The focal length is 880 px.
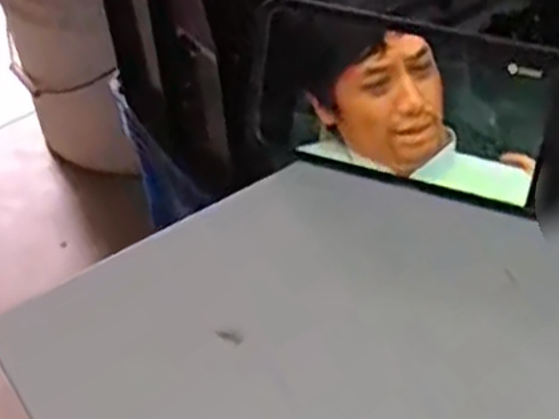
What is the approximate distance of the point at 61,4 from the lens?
1.038 meters

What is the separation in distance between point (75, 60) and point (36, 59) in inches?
3.08

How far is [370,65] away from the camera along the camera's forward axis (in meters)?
0.431

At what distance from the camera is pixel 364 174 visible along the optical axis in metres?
0.445

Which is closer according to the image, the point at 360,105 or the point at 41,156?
the point at 360,105

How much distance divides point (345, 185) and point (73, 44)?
71.8cm

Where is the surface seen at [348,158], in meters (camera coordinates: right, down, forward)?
(0.035, -0.026, 0.449)

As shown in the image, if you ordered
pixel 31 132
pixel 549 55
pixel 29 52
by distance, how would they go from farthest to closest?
pixel 31 132
pixel 29 52
pixel 549 55

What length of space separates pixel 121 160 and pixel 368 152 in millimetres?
871

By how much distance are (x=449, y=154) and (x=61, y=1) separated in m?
0.725

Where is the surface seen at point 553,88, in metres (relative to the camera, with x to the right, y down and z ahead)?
(0.125, -0.055, 0.404)

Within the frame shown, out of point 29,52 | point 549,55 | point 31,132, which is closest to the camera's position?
point 549,55

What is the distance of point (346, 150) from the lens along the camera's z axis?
45.0cm

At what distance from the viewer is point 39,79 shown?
1.144 meters

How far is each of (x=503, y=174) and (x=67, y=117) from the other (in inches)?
33.74

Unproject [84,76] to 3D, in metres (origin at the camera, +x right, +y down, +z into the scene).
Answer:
(-0.243, -0.165, 1.097)

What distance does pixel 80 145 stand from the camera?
1.241 meters

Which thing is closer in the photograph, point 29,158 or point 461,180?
point 461,180

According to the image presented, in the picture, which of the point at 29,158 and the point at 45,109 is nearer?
the point at 45,109

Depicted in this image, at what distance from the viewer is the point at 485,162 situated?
1.401ft

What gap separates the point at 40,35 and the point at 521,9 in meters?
0.765

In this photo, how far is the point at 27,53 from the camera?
1145 mm

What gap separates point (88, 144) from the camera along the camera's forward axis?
1.237m
